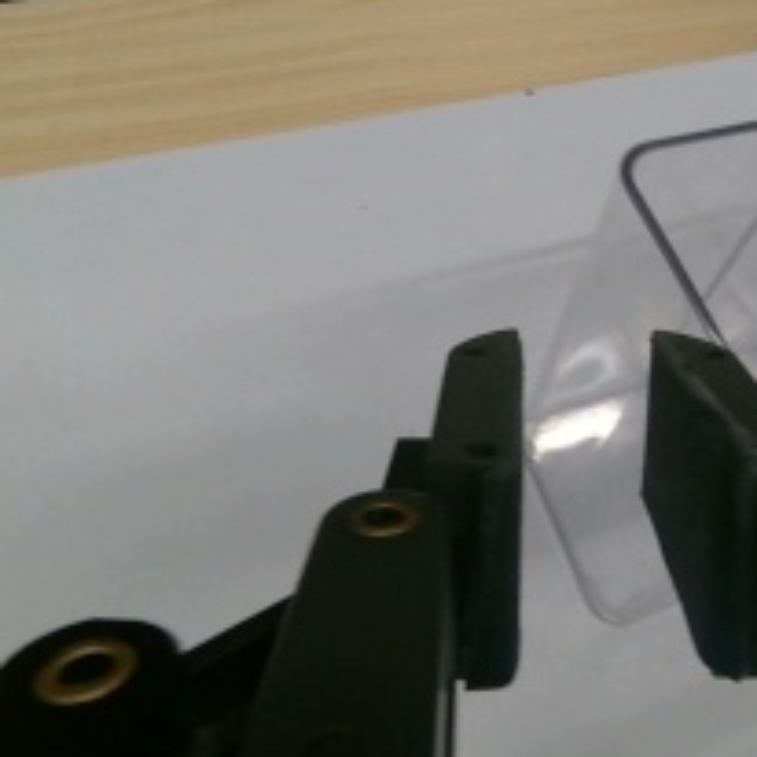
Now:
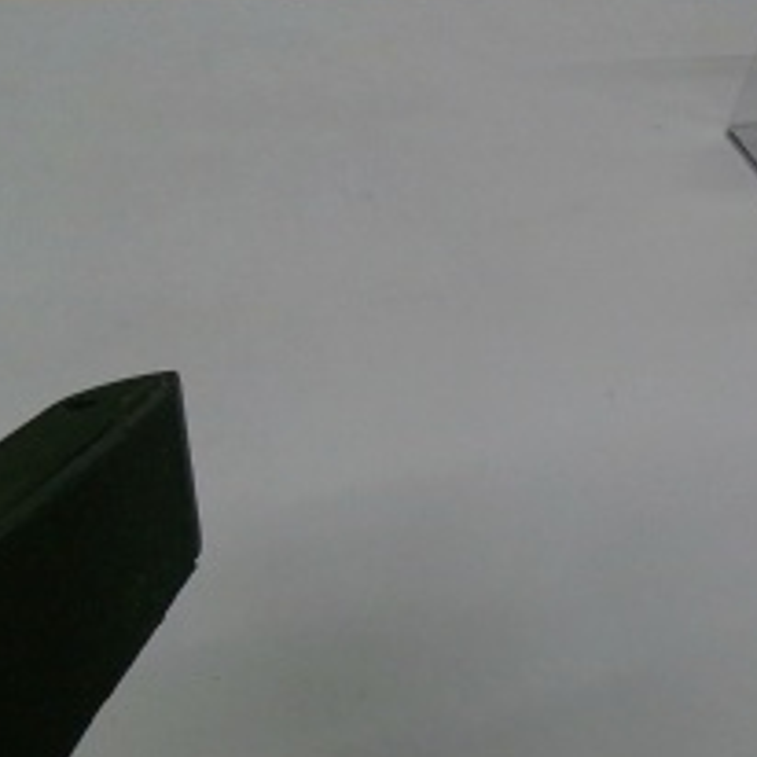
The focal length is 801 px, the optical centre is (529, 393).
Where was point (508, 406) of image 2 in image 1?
out of view
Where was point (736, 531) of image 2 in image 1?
out of view
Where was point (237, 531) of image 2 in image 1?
out of view
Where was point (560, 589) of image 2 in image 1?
out of view
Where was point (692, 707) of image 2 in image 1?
out of view
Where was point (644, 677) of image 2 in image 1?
out of view
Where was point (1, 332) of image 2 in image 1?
out of view
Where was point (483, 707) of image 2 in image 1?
out of view
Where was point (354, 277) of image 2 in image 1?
out of view
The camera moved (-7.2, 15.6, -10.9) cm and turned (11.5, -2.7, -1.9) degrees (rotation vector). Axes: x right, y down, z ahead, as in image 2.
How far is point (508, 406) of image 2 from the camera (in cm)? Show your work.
In image 1: out of view, so can't triangulate
Depth by eye ≈ 21.9 cm
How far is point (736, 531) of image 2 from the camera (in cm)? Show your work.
In image 1: out of view, so can't triangulate
Depth by eye ≈ 20.6 cm
